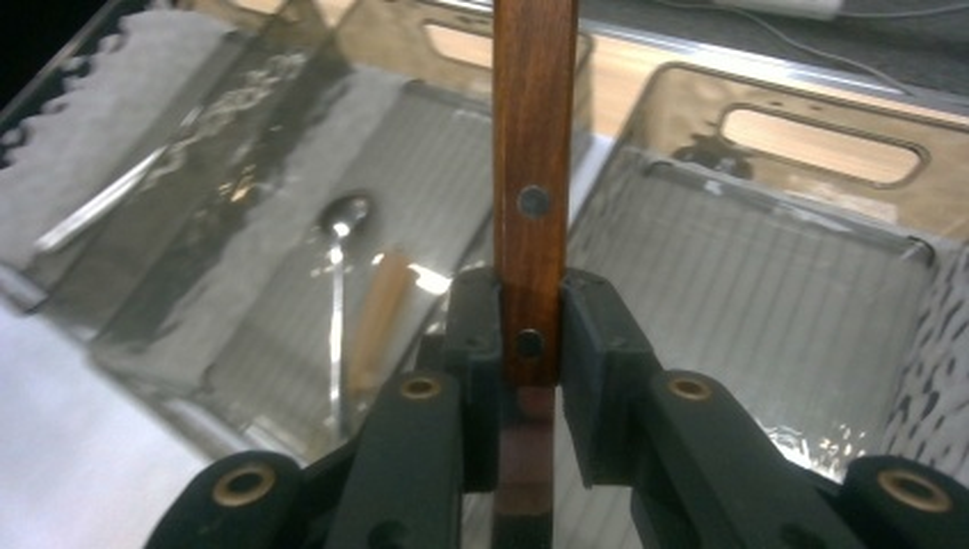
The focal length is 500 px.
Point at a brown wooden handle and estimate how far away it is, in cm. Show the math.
Position in the image: (535, 24)
Edges: (494, 190), (567, 194)
Size in pixels = √((567 - 494)² + (194 - 190)²) = 73 px
Real size ≈ 1.1 cm
Depth = focal length × real size / size in pixels = 500 × 1.1 / 73 = 7.5 cm
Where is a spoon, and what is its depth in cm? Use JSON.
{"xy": [343, 213], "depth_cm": 33.4}
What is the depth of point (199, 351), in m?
0.298
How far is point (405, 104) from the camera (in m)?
0.362
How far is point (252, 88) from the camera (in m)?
0.319
